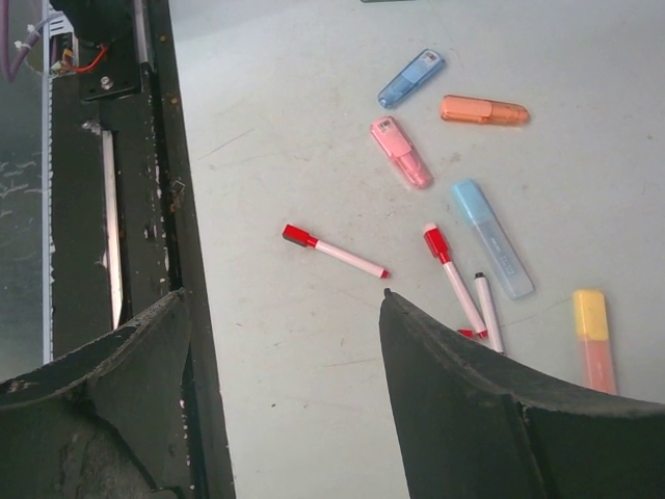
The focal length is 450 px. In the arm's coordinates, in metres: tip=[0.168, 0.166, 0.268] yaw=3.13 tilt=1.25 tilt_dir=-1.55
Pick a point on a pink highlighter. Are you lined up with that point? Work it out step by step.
Pink highlighter: at (393, 140)
Going straight down, the gripper lands at: (313, 372)
Offset right in the picture ≈ 0.083 m
Offset up in the picture ≈ 0.221 m
Picture right, in the arm's axes = (cos(yaw), sin(yaw)) = (cos(3.13), sin(3.13)) = (-1.000, 0.012)
Picture up, in the arm's axes = (-sin(yaw), cos(yaw)) = (-0.012, -1.000)
Move = offset right × picture right + offset up × picture up = 0.083 × (-1.000, 0.012) + 0.221 × (-0.012, -1.000) = (-0.086, -0.220) m
New position = tip + move = (0.168, 0.166) + (-0.086, -0.220) = (0.082, -0.054) m
Distance to move = √((-0.086)² + (-0.220)²) = 0.236 m
Lined up (within 0.02 m)? 0.236 ≥ 0.02, so no
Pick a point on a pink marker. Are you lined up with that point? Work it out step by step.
Pink marker: at (295, 234)
Going straight down, the gripper lands at: (313, 372)
Offset right in the picture ≈ -0.014 m
Offset up in the picture ≈ 0.125 m
Picture right, in the arm's axes = (cos(yaw), sin(yaw)) = (cos(3.13), sin(3.13)) = (-1.000, 0.012)
Picture up, in the arm's axes = (-sin(yaw), cos(yaw)) = (-0.012, -1.000)
Move = offset right × picture right + offset up × picture up = -0.014 × (-1.000, 0.012) + 0.125 × (-0.012, -1.000) = (0.013, -0.125) m
New position = tip + move = (0.168, 0.166) + (0.013, -0.125) = (0.181, 0.041) m
Distance to move = √(0.013² + (-0.125)²) = 0.126 m
Lined up (within 0.02 m)? 0.126 ≥ 0.02, so no
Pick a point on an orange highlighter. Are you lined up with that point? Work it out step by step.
Orange highlighter: at (470, 109)
Going straight down, the gripper lands at: (313, 372)
Offset right in the picture ≈ 0.163 m
Offset up in the picture ≈ 0.253 m
Picture right, in the arm's axes = (cos(yaw), sin(yaw)) = (cos(3.13), sin(3.13)) = (-1.000, 0.012)
Picture up, in the arm's axes = (-sin(yaw), cos(yaw)) = (-0.012, -1.000)
Move = offset right × picture right + offset up × picture up = 0.163 × (-1.000, 0.012) + 0.253 × (-0.012, -1.000) = (-0.166, -0.251) m
New position = tip + move = (0.168, 0.166) + (-0.166, -0.251) = (0.002, -0.085) m
Distance to move = √((-0.166)² + (-0.251)²) = 0.301 m
Lined up (within 0.02 m)? 0.301 ≥ 0.02, so no
